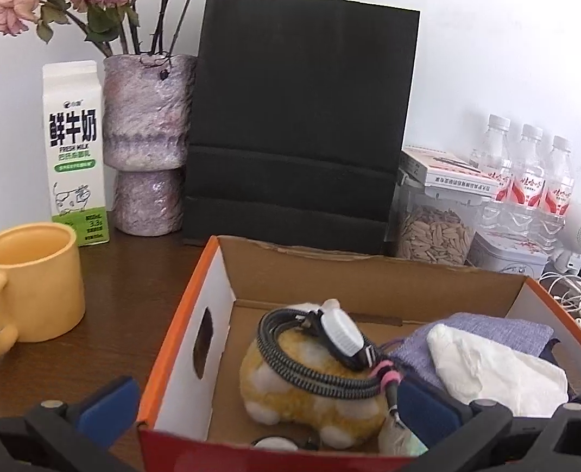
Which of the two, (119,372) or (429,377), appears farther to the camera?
(119,372)

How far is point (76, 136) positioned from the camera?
420 mm

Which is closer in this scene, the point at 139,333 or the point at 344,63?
the point at 139,333

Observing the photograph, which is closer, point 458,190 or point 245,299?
point 245,299

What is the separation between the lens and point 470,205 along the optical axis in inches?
18.66

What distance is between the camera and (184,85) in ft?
1.523

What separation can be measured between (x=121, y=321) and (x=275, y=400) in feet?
0.596

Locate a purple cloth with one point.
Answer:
(488, 332)

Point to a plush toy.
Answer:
(309, 406)

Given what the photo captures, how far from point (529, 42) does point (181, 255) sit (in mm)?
599

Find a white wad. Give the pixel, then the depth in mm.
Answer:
(494,373), 228 mm

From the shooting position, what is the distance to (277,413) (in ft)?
0.764

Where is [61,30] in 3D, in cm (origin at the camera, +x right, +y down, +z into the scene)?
(-35.5, -34.1, 51.4)

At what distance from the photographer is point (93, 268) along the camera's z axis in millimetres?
426

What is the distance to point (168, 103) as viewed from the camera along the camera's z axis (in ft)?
1.501

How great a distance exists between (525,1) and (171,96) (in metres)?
0.543

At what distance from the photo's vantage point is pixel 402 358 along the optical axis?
253 mm

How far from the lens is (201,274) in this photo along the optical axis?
291mm

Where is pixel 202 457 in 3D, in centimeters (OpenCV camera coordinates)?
(-3.8, 9.7, 15.7)

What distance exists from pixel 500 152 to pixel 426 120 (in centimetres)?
11.9
